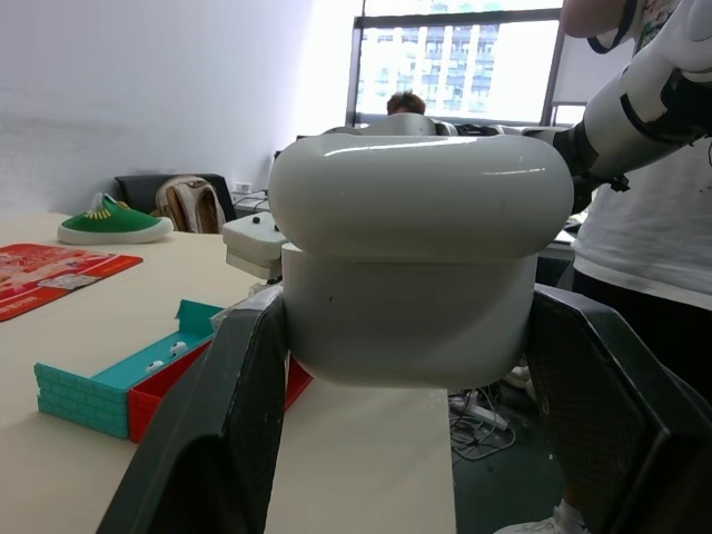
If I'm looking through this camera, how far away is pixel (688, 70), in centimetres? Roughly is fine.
25 centimetres
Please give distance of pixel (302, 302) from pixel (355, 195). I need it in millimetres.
29 millimetres
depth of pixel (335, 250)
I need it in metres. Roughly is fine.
0.08 metres
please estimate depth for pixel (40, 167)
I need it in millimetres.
904 millimetres
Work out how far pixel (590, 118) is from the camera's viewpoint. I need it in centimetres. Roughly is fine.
33 centimetres
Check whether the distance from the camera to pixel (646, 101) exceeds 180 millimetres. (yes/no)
Yes
